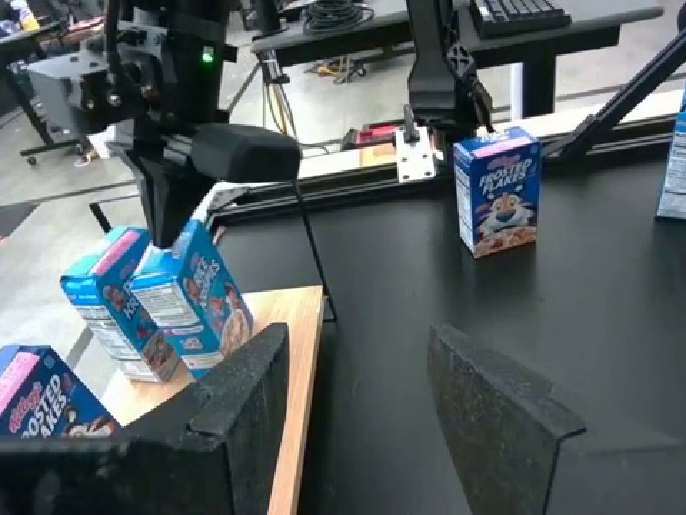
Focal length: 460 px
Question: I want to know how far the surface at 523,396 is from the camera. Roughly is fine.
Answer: 7 cm

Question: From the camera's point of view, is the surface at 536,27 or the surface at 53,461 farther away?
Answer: the surface at 536,27

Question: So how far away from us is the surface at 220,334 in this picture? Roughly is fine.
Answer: 38 cm

